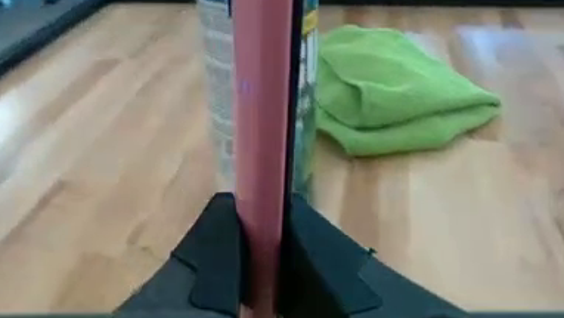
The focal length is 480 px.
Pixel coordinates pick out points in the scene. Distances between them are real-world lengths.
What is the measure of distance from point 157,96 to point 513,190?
325mm

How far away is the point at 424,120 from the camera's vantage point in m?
0.403

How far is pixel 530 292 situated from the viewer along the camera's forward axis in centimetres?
28.2

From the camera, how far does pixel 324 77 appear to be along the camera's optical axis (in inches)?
17.94

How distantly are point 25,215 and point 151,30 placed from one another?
1.268 feet

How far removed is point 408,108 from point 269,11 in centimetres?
35.9

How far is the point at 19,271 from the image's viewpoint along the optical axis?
0.285 m

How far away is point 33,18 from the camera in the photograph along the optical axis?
10.860 feet

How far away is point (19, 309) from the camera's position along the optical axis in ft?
0.858

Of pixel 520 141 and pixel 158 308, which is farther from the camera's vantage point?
pixel 520 141

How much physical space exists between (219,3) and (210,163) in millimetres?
168

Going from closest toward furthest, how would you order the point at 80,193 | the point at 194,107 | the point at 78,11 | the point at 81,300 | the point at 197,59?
the point at 81,300 < the point at 80,193 < the point at 194,107 < the point at 197,59 < the point at 78,11

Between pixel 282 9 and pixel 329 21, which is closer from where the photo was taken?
pixel 282 9

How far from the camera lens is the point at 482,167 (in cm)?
37.6

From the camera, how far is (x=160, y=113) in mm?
455

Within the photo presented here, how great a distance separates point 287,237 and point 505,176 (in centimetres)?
32.0

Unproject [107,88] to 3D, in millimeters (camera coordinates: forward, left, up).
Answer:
(499, 192, 77)

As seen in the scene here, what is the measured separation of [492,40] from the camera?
0.575 m

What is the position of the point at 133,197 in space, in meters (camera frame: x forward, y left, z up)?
(0.348, 0.112, -0.029)

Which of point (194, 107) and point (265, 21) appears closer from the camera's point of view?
point (265, 21)

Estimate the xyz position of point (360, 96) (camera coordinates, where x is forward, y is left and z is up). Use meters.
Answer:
(0.417, -0.065, 0.053)

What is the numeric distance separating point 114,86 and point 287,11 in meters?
0.475

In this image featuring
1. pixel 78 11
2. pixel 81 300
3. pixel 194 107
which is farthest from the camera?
pixel 78 11
